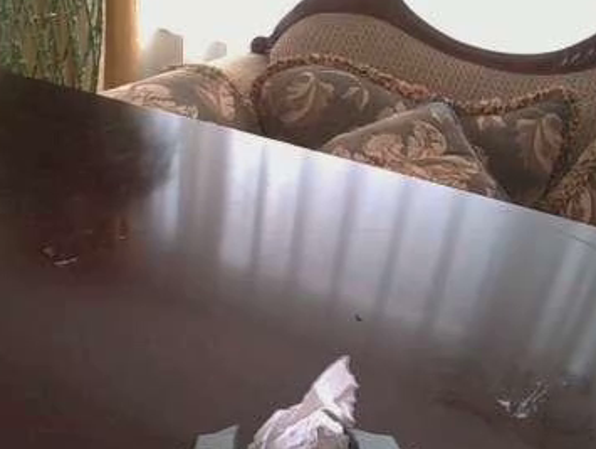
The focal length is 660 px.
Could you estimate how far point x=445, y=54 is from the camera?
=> 1614 mm.
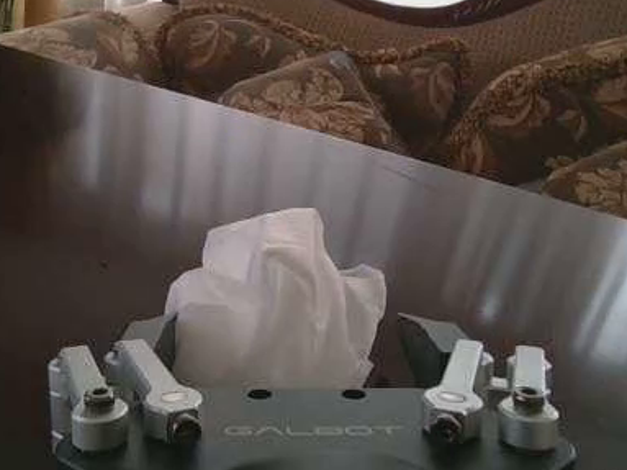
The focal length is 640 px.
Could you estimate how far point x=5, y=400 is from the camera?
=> 180 mm.
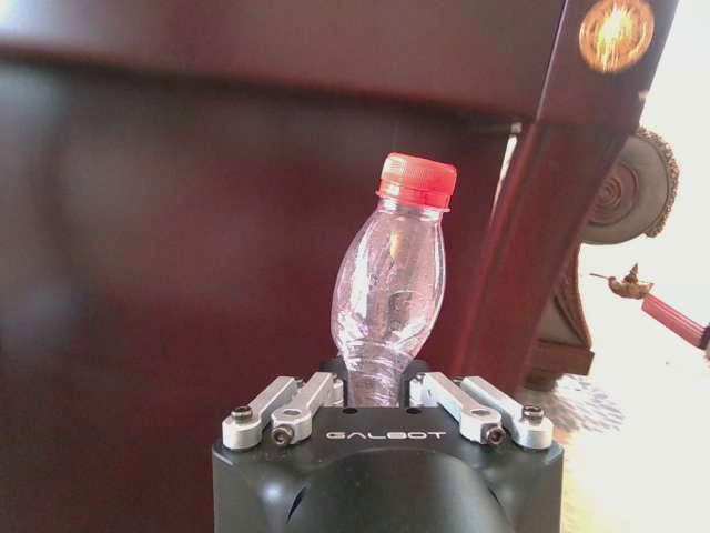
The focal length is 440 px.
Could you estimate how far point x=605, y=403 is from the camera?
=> 1240 mm.
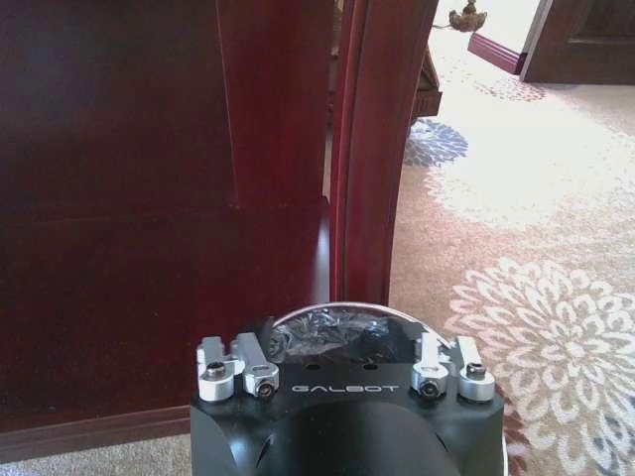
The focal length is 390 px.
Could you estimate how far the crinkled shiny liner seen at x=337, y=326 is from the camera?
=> 392 mm.
